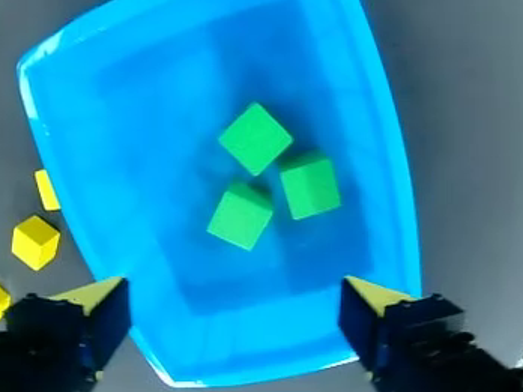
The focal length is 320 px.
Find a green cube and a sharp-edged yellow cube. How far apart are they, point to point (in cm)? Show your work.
Green cube: pixel (254, 138), depth ≈ 16.9 cm
Sharp-edged yellow cube: pixel (41, 180), depth ≈ 19.3 cm
Offset across the image ≈ 15.2 cm
Depth offset = 19.3 - 16.9 = 2.4 cm
Total distance = sqrt(offset across the image^2 + depth offset^2) = sqrt(15.2^2 + 2.4^2) = 15.4 cm
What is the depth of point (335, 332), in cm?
18.0
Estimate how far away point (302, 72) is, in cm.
18.8
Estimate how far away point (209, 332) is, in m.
0.226
